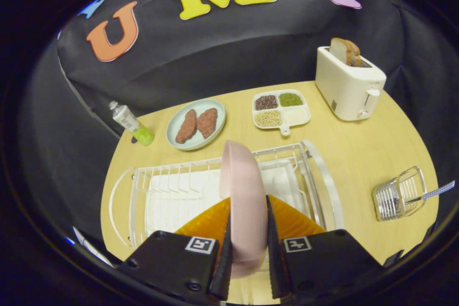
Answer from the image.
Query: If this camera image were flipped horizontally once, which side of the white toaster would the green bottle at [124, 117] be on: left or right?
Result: right
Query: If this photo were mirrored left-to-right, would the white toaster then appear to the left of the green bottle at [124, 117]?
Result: yes
